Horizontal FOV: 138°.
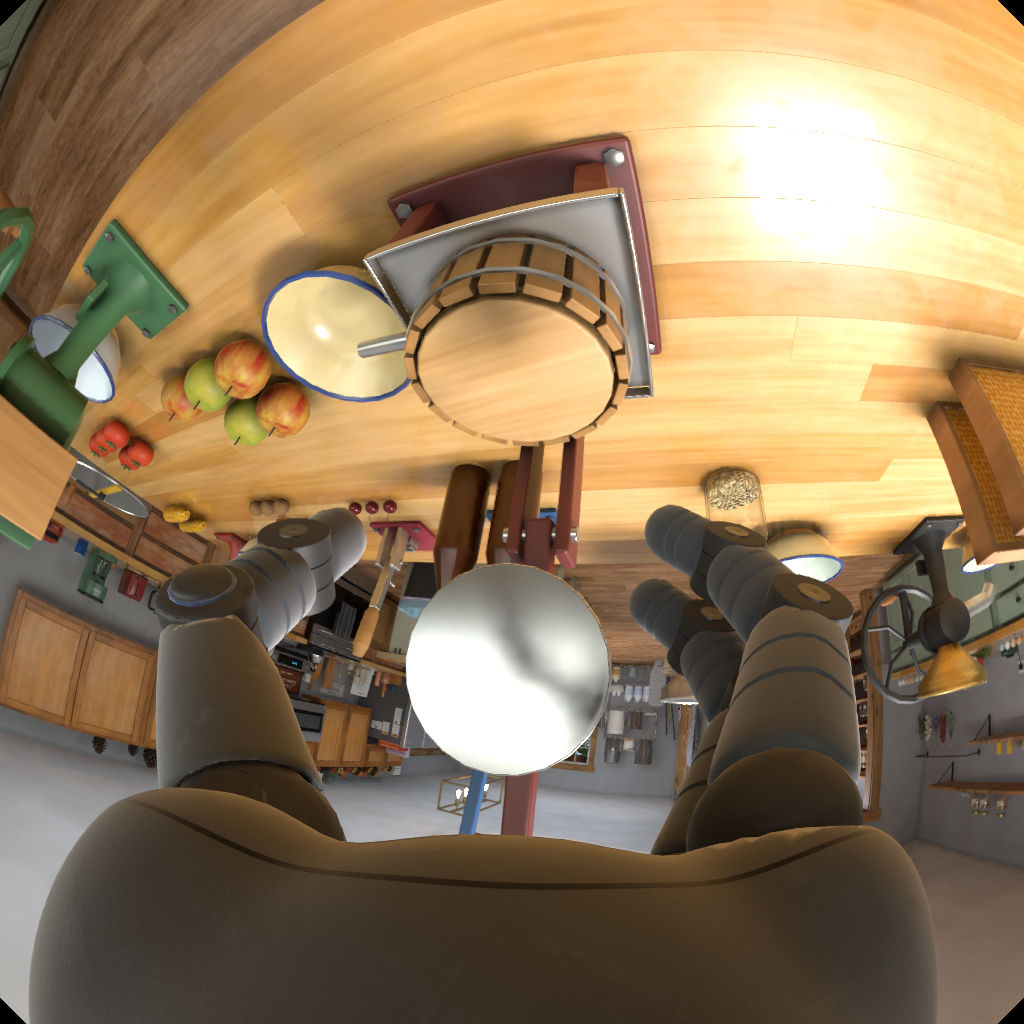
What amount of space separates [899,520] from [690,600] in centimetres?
71.6

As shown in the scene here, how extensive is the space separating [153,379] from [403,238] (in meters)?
0.54

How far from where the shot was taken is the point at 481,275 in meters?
0.18

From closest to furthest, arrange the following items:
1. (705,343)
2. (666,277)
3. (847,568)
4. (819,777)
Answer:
1. (819,777)
2. (666,277)
3. (705,343)
4. (847,568)

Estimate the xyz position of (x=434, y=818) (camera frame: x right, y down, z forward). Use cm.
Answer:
(-81.8, 323.5, 363.3)

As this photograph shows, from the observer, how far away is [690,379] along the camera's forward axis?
1.260 feet

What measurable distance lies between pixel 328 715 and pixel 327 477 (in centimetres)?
437.0

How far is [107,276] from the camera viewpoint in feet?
0.87

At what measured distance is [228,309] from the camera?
356mm

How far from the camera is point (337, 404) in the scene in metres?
0.49

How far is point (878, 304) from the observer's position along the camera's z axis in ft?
0.80

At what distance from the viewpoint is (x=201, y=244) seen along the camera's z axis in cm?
27.8

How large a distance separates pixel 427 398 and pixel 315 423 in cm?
35.8

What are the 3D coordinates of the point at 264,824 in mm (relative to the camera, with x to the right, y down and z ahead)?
(-25, 32, 30)

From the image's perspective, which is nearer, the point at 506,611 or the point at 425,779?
the point at 506,611

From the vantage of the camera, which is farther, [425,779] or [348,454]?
[425,779]

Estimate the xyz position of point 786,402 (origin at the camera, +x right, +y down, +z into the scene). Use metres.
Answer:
(0.293, -0.117, 0.379)

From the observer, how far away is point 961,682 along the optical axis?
0.36 meters

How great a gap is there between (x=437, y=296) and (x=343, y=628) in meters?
4.04

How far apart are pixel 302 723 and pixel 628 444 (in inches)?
170.83

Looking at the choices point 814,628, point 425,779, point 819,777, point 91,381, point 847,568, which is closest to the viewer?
point 819,777

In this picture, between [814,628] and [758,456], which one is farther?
[758,456]

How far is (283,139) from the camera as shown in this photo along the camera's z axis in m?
0.20
